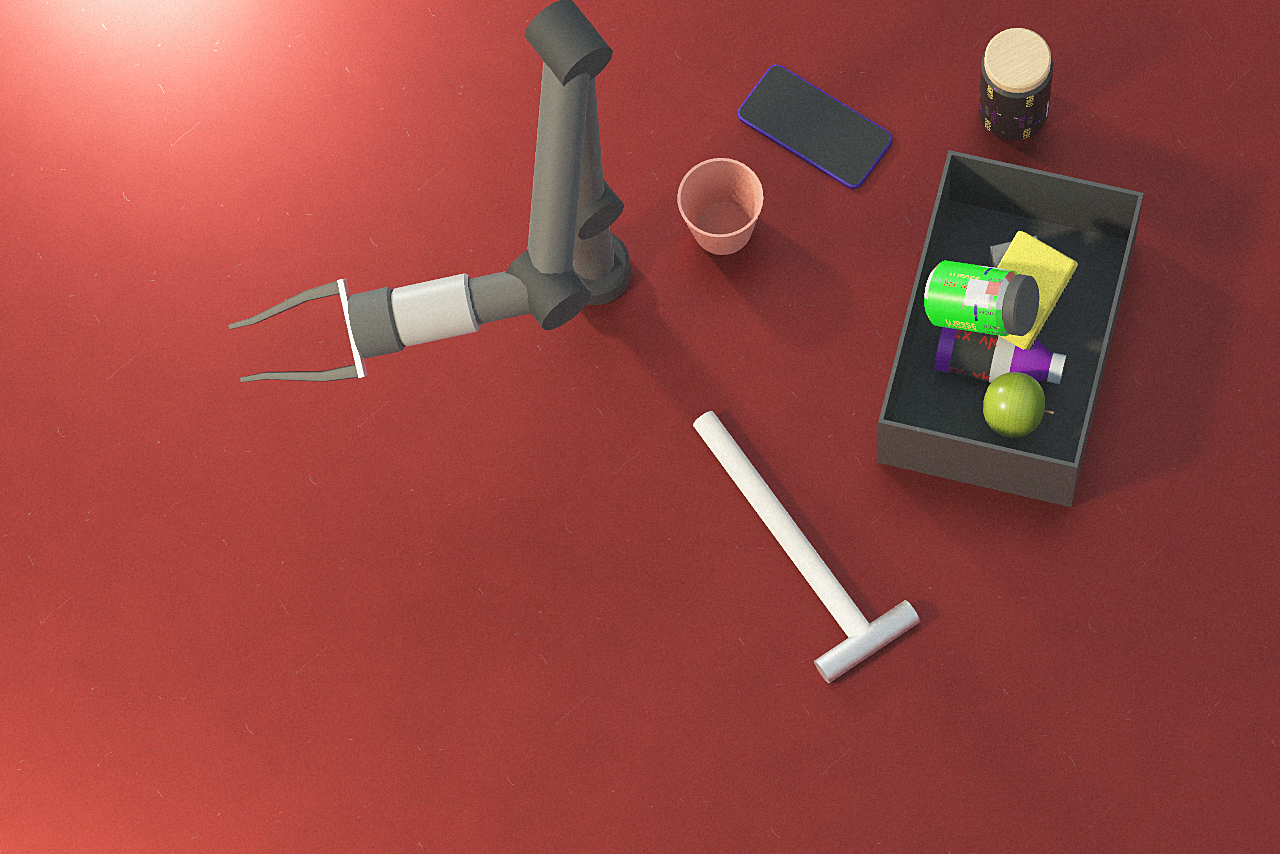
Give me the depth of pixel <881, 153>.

~4.26 m

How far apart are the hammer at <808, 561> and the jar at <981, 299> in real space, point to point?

~0.31 m

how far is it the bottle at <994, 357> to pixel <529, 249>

~0.58 m

